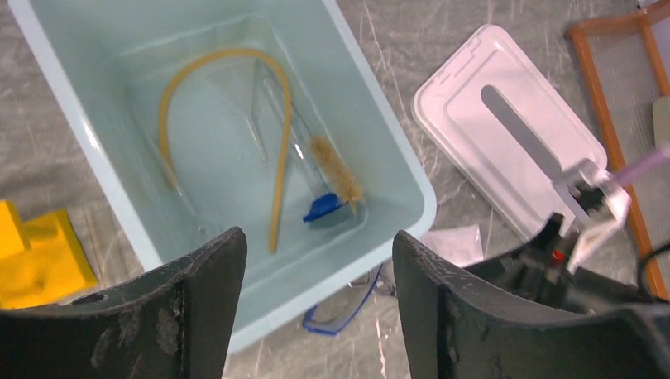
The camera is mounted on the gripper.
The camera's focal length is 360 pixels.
1. depth of the blue cap at (321,208)
[A] 36.5 cm
[B] 14.8 cm
[C] 57.2 cm
[D] 23.3 cm
[A]
2. depth of the small brush at (334,169)
[A] 63.4 cm
[B] 21.0 cm
[C] 36.5 cm
[D] 12.1 cm
[C]
3. depth of the white lid at (513,150)
[A] 105.9 cm
[B] 22.8 cm
[C] 10.6 cm
[D] 49.2 cm
[D]
4. depth of the point at (203,272)
[A] 5.7 cm
[B] 10.0 cm
[C] 3.2 cm
[D] 17.7 cm
[B]
5. depth of the pale-green bin at (398,186)
[A] 7.7 cm
[B] 31.2 cm
[C] 15.5 cm
[B]
6. depth of the point at (122,88)
[A] 36.3 cm
[B] 69.5 cm
[A]
7. Which has more distance from the camera: the point at (55,33) or the point at (294,63)?
[A] the point at (294,63)
[B] the point at (55,33)
[A]
